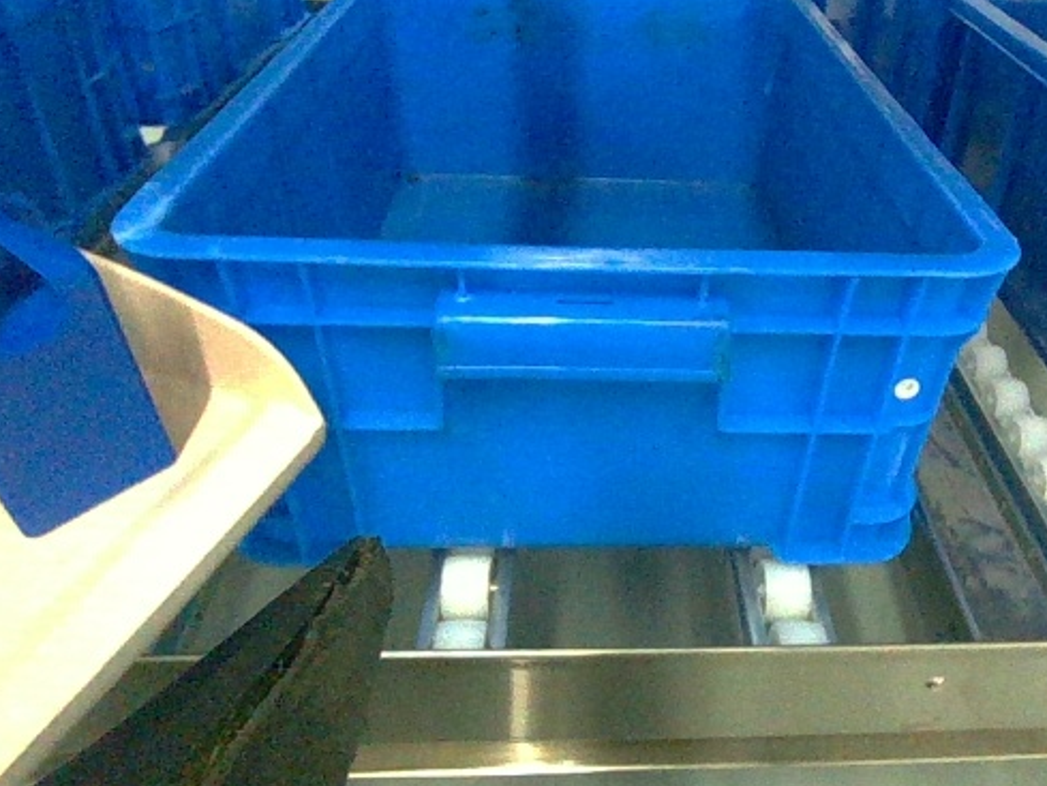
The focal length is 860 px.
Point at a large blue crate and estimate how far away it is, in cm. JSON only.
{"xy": [570, 273], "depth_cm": 28.6}
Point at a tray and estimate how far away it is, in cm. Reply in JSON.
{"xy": [168, 485], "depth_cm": 27.3}
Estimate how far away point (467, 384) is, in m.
0.318
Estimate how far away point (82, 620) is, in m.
0.243
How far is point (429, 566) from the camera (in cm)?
39.1
